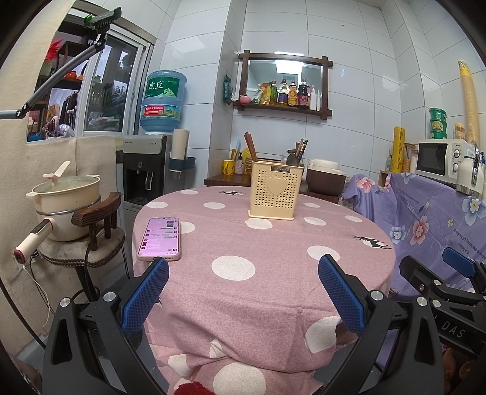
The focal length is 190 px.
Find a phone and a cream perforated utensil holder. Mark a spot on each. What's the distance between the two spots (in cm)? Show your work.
Phone: at (161, 240), depth: about 31.6 cm
Cream perforated utensil holder: at (275, 183), depth: about 49.5 cm
Difference across the image: about 27.0 cm
Depth difference = 49.5 - 31.6 = 17.9 cm
Straight-line distance = sqrt(difference across the image^2 + depth difference^2) = sqrt(27.0^2 + 17.9^2) = 32.4 cm
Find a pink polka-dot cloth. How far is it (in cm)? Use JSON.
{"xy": [247, 318], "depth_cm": 19.8}
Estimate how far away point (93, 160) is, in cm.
74.9
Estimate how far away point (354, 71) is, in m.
1.055
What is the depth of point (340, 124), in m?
1.232
